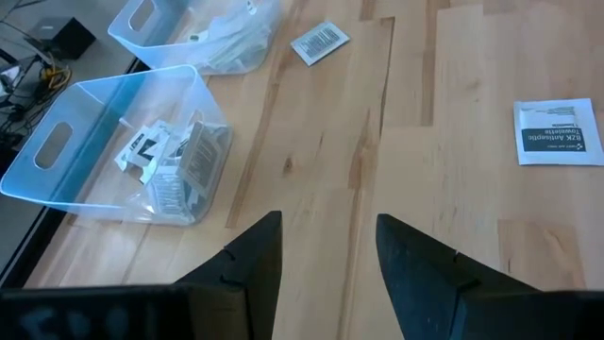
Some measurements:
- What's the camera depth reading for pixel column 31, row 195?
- 305 mm
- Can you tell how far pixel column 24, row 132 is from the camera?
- 2225 mm
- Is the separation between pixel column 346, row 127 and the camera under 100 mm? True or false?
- false
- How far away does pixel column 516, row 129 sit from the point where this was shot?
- 235 mm
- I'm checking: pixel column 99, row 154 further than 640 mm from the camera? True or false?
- false
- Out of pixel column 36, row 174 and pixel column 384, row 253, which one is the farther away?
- pixel column 36, row 174
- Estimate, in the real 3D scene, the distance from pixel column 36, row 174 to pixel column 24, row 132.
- 2630 mm
